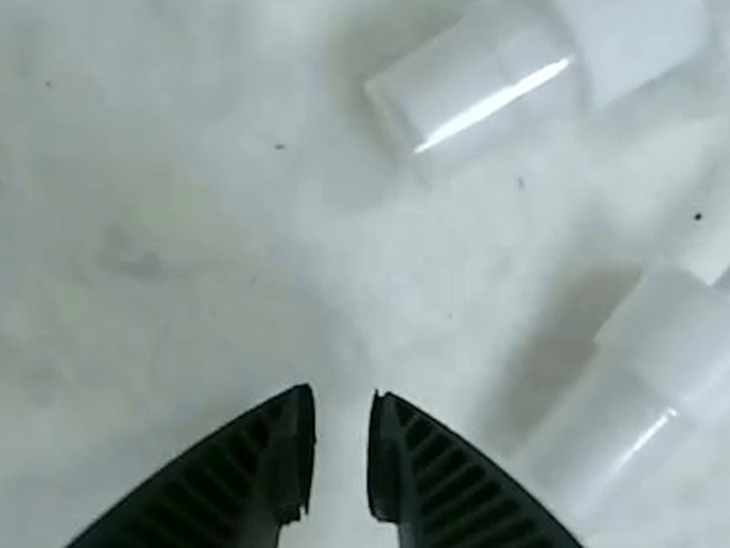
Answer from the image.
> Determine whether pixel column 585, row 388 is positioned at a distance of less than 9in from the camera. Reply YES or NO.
YES
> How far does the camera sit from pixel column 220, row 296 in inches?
about 5.3in
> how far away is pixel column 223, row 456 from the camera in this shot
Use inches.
about 4.4in
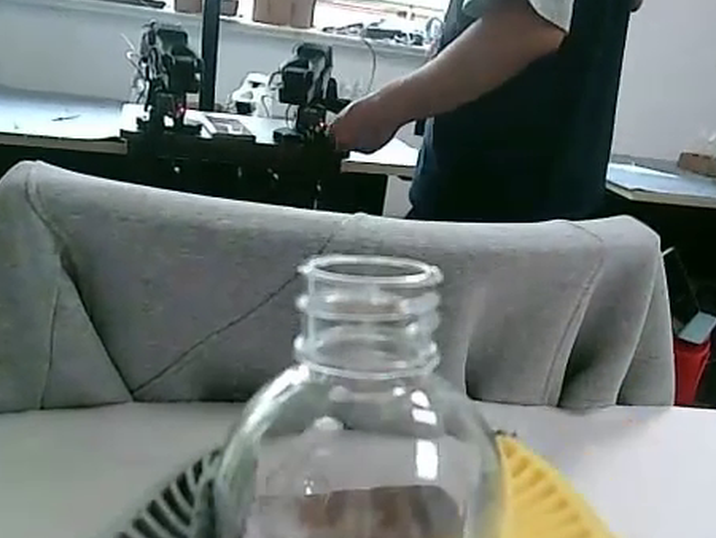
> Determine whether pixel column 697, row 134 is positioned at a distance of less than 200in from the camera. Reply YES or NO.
YES
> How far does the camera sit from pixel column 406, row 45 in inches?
about 105.2in
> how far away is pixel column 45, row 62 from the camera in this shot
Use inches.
about 93.9in
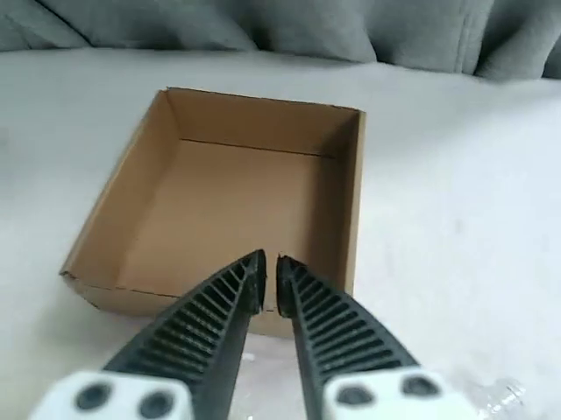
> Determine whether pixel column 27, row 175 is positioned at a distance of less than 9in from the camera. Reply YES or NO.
NO
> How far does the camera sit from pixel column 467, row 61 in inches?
about 15.7in
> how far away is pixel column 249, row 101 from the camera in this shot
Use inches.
about 12.2in
